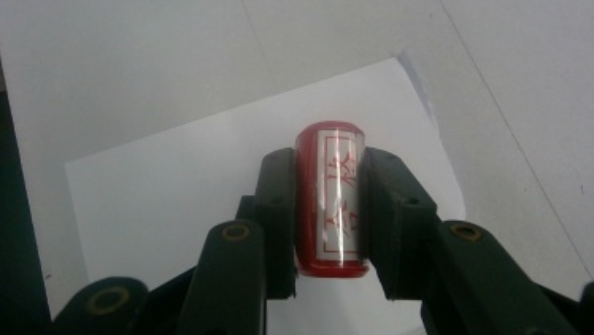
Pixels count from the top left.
Of the two, point (278,89) and the red stamp seen at (329,199), which is closest to the camera? Answer: The red stamp seen at (329,199)
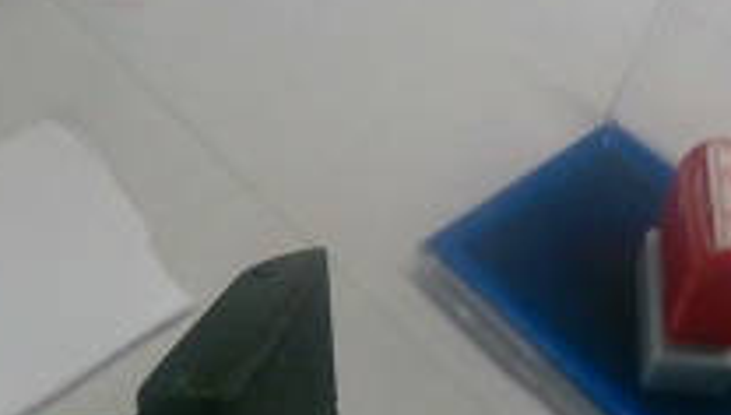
Of the two, point (458,364) and the stamp seen at (708,269), which is closest to the camera? Answer: The stamp seen at (708,269)
